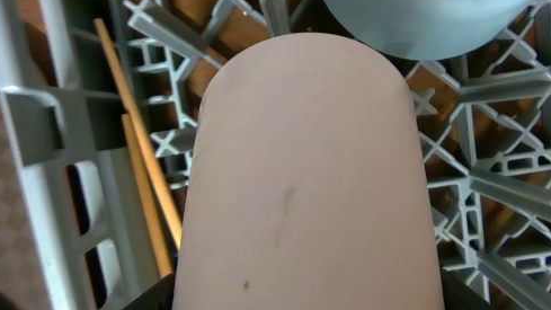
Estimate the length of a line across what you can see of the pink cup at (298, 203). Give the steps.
True size ≈ 5.6 cm
Edge pixels: (186, 203), (428, 203)
Size in the image = 428 - 186 = 242 px
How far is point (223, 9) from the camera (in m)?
0.218
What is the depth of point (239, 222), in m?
0.072
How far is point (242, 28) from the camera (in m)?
0.229
